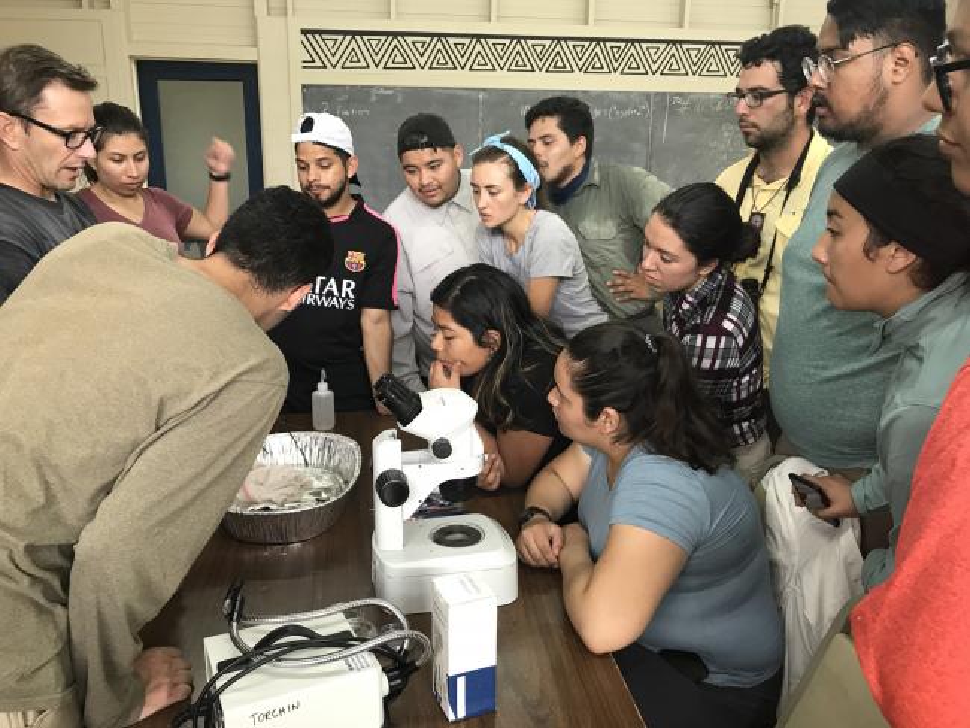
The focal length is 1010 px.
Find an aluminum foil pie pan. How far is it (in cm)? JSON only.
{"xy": [314, 494], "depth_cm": 165.6}
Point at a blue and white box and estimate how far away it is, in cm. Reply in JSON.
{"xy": [464, 645], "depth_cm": 121.4}
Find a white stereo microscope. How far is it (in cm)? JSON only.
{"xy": [414, 485], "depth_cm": 145.5}
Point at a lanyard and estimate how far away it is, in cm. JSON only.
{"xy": [788, 191], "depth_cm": 219.8}
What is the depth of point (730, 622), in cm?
156.2
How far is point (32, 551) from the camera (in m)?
1.185
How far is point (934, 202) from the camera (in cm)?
142.1
